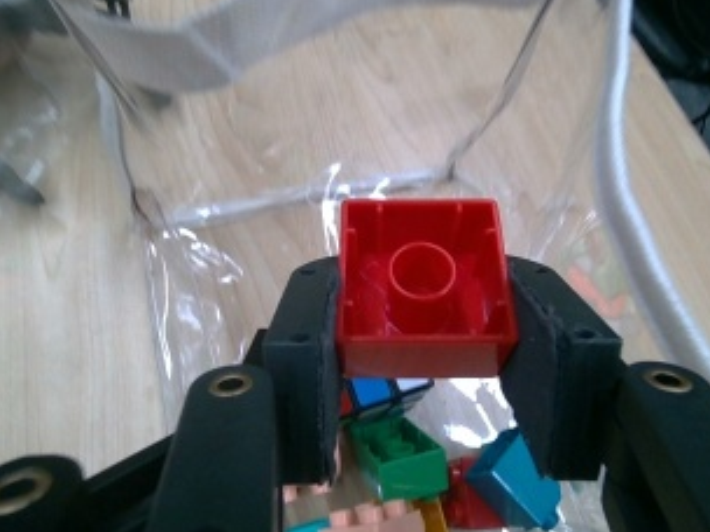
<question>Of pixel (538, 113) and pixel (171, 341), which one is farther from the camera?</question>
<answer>Looks like pixel (538, 113).</answer>
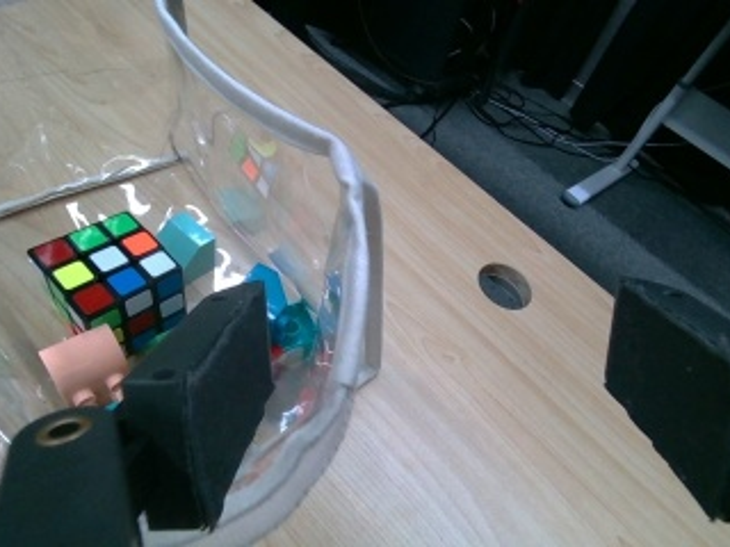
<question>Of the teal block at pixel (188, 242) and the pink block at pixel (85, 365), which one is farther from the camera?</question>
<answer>Looks like the teal block.</answer>
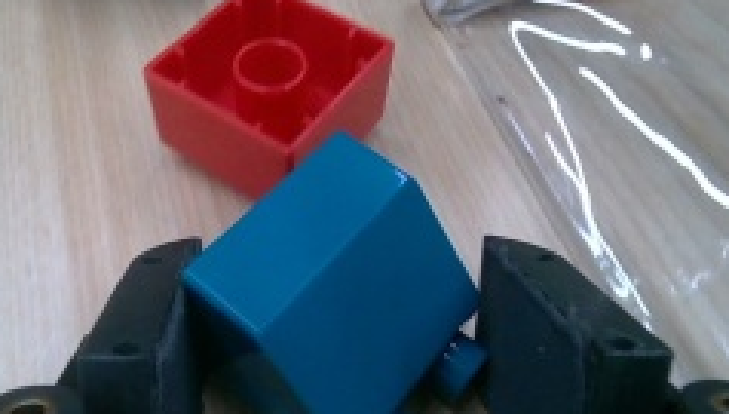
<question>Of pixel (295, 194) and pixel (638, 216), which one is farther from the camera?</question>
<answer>Looks like pixel (638, 216).</answer>
